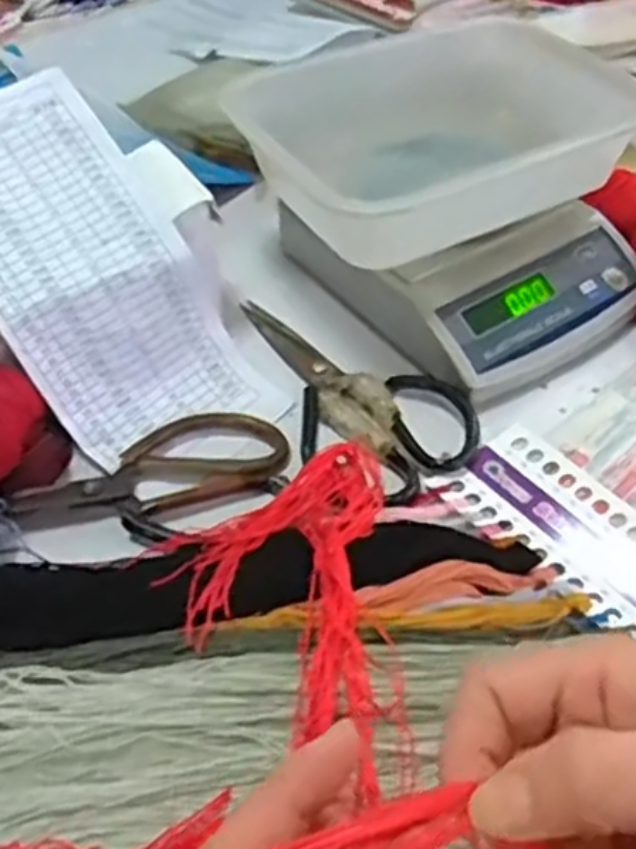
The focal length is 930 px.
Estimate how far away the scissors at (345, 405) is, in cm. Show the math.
Edge pixels: (240, 307), (473, 405)
Actual span parallel to the image plane: about 16.8 cm
Span in pixels = sqrt((473 - 240)^2 + (405 - 307)^2) = 253 px
Distance from the camera = focal length * actual span / span in pixels = 930 * 16.8 / 253 = 61.8 cm
